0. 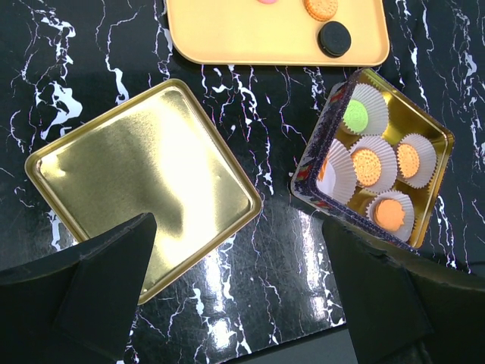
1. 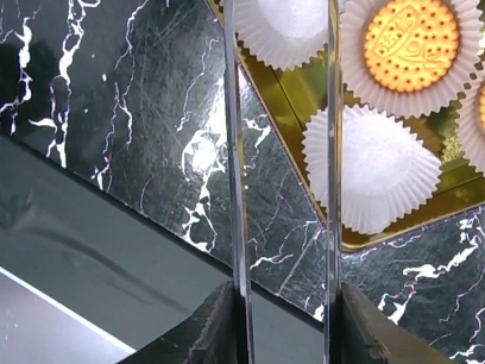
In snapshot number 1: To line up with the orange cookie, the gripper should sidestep right.
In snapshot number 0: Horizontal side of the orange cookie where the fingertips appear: left
